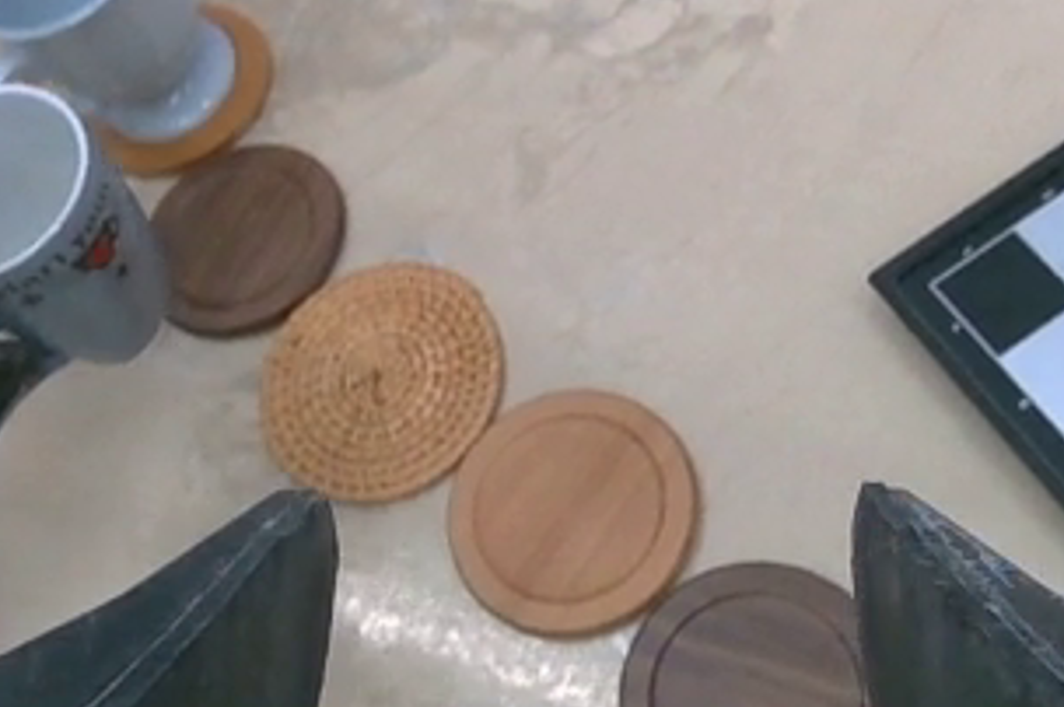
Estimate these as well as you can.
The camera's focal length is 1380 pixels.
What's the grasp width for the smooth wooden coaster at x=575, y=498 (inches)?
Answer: Approximately 3.5 inches.
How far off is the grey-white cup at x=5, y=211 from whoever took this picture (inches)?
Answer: It's roughly 17.5 inches from the lens.
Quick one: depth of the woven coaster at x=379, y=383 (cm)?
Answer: About 52.4 centimetres.
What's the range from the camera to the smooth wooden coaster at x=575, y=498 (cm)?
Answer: I'd estimate 48.7 centimetres.
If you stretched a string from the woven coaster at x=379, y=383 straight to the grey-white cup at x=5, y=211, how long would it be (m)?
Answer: Straight line: 0.147 metres.
